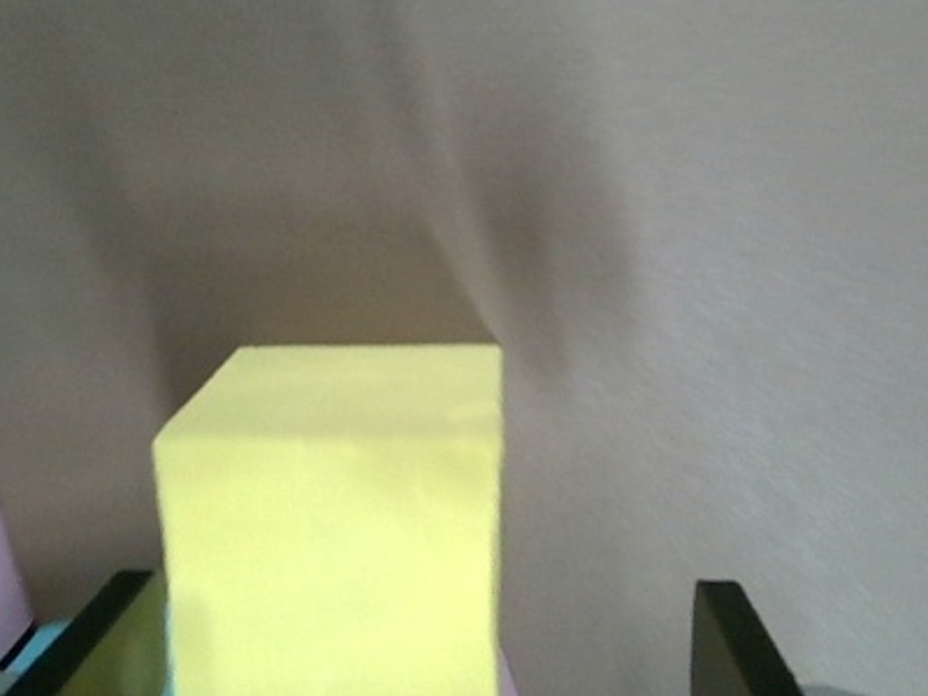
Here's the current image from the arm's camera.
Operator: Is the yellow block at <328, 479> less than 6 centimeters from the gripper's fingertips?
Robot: yes
